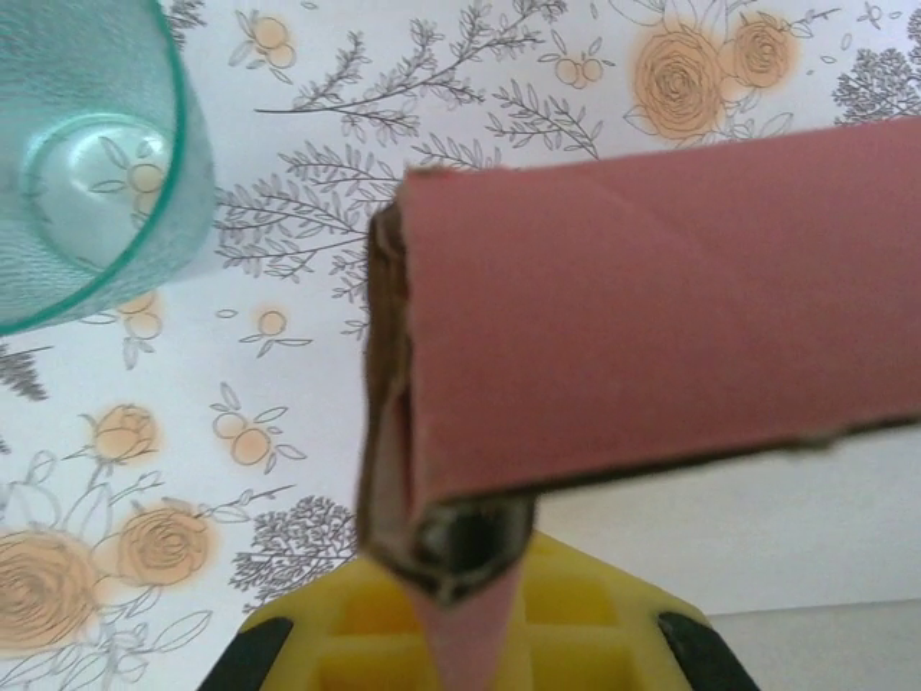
Operator: Where does the cup sit, left or right, with respect to the gripper?
Robot: left
Operator: Work out whether, in its camera frame, the gripper shifts up or down to point straight at the cup.
Robot: up
